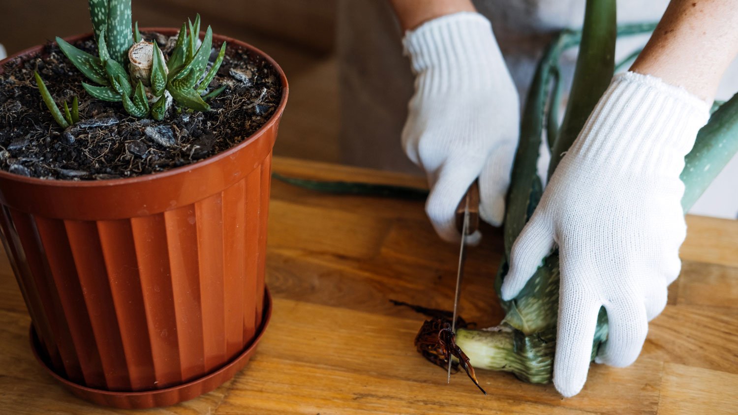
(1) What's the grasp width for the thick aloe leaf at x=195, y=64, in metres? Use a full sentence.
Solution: Width-wise, the thick aloe leaf at x=195, y=64 comes in at 0.010 m.
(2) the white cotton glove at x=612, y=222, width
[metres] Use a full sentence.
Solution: The span of the white cotton glove at x=612, y=222 from edge to edge is 0.094 m.
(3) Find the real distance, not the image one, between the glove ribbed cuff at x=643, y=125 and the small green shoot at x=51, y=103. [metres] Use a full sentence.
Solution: The distance separating the glove ribbed cuff at x=643, y=125 and the small green shoot at x=51, y=103 is roughly 0.364 m.
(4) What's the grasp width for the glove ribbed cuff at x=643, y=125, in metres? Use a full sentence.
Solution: The estimated width of the glove ribbed cuff at x=643, y=125 is 0.085 m.
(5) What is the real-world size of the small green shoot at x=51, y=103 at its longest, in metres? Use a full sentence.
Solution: The estimate for the length of the small green shoot at x=51, y=103 is 0.037 m.
